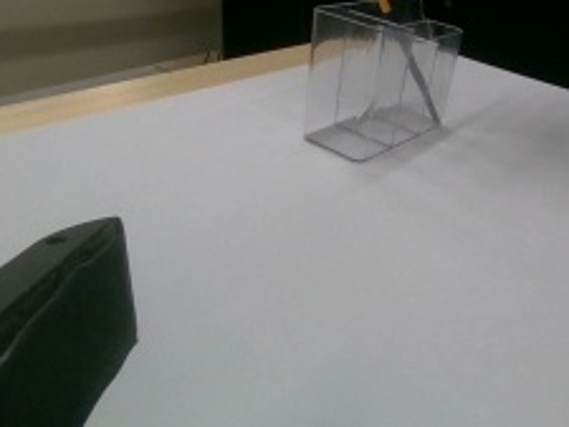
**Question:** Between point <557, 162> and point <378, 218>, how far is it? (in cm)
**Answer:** 19.2 cm

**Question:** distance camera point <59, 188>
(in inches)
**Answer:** 13.7 in

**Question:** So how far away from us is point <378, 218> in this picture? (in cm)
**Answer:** 34.3 cm

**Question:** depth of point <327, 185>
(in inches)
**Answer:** 14.7 in

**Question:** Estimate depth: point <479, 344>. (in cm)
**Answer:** 25.5 cm

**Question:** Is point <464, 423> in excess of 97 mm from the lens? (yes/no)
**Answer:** yes

